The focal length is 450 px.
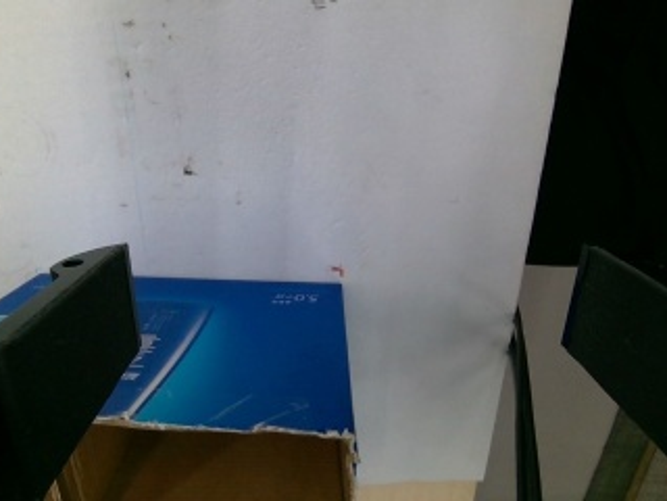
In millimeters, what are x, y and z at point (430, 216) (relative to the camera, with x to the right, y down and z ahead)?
(73, -26, 349)

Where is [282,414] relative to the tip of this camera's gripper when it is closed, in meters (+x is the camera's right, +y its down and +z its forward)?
(-0.029, 0.072, 0.103)

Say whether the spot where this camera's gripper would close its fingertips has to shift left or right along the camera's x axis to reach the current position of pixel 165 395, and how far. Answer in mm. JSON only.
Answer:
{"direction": "left", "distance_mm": 89}

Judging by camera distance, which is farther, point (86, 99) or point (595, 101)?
point (595, 101)

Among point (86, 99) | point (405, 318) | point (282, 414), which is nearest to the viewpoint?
point (282, 414)

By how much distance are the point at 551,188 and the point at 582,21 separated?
13.9cm

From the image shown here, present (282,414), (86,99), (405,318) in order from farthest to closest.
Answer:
(405,318), (86,99), (282,414)

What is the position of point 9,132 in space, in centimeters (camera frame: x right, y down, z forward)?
(-23.5, -8.5, 31.4)

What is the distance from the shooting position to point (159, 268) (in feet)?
1.165

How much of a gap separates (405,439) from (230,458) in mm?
174

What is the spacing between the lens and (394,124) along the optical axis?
12.76 inches

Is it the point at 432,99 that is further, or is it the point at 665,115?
the point at 665,115

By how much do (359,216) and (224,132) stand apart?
0.117 metres

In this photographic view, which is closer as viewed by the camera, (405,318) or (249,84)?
(249,84)

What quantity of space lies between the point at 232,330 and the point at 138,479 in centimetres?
13.7

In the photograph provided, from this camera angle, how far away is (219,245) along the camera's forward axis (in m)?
0.350

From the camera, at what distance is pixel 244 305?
0.320 metres

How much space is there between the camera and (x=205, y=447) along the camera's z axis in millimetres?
338

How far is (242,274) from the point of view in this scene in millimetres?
360

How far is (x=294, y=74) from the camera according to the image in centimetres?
30.9

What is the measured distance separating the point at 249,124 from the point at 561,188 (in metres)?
0.294

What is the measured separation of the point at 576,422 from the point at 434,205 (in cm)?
119.7

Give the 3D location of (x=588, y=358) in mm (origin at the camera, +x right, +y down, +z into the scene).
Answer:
(53, 22, 96)

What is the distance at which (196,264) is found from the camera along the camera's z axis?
35.5 cm

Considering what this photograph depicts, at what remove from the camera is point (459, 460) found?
437 millimetres

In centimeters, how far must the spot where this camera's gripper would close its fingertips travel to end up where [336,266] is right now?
24.7

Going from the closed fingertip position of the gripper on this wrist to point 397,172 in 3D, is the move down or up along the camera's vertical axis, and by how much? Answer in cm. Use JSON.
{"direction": "up", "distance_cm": 6.5}
